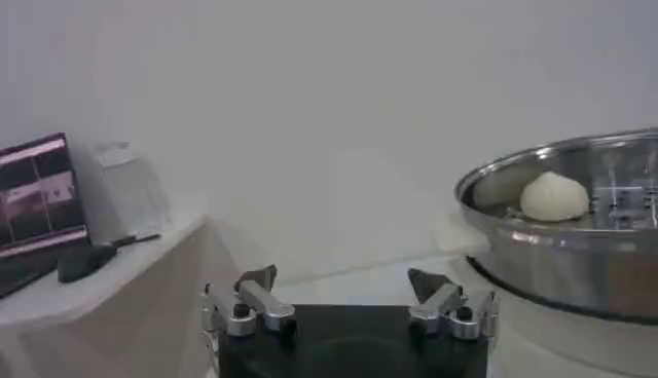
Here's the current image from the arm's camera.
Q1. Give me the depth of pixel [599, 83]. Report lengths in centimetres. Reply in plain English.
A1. Pixel [599, 83] is at a depth of 59.4 cm.

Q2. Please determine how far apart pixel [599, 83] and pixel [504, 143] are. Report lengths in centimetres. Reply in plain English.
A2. Pixel [504, 143] lies at a distance from pixel [599, 83] of about 18.0 cm.

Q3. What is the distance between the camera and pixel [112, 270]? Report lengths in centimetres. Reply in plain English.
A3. Pixel [112, 270] lies at roughly 54.8 cm from the camera.

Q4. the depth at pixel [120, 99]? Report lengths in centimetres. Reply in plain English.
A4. The z-distance from the camera to pixel [120, 99] is 73.0 cm.

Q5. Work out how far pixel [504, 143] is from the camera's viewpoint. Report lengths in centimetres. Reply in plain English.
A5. Pixel [504, 143] appears at a camera distance of 65.3 cm.

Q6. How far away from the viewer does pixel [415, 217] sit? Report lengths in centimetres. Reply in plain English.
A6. Pixel [415, 217] appears at a camera distance of 71.3 cm.

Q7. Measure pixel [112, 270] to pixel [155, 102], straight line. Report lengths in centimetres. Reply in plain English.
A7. Pixel [155, 102] lies at a distance from pixel [112, 270] of about 36.4 cm.

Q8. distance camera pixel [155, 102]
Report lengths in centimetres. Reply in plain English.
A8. Pixel [155, 102] has a depth from the camera of 72.2 cm.

